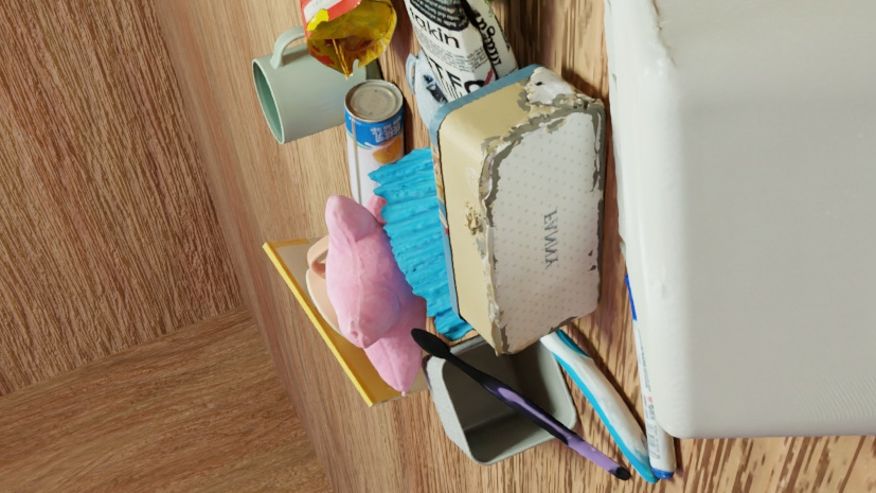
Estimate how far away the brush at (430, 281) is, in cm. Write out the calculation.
Edge pixels: (400, 158), (651, 482)
Real size across the line of sight: about 29.7 cm
Size in pixels = sqrt((651 - 400)^2 + (482 - 158)^2) = 410 px
Focal length: about 970 px
Distance from the camera = focal length * real size / size in pixels = 970 * 29.7 / 410 = 70.3 cm
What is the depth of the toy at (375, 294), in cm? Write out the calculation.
Edge pixels: (325, 207), (417, 374)
Real size across the line of sight: about 15.6 cm
Size in pixels = sqrt((417 - 325)^2 + (374 - 207)^2) = 191 px
Distance from the camera = focal length * real size / size in pixels = 970 * 15.6 / 191 = 79.2 cm
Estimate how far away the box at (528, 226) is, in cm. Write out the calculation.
Edge pixels: (517, 70), (517, 352)
Real size across the line of sight: about 17.1 cm
Size in pixels = 352 - 70 = 282 px
Distance from the camera = focal length * real size / size in pixels = 970 * 17.1 / 282 = 58.8 cm
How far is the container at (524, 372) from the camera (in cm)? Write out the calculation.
Edge pixels: (439, 422), (562, 372)
Real size across the line of sight: about 10.8 cm
Size in pixels = sqrt((562 - 439)^2 + (422 - 372)^2) = 133 px
Distance from the camera = focal length * real size / size in pixels = 970 * 10.8 / 133 = 78.8 cm
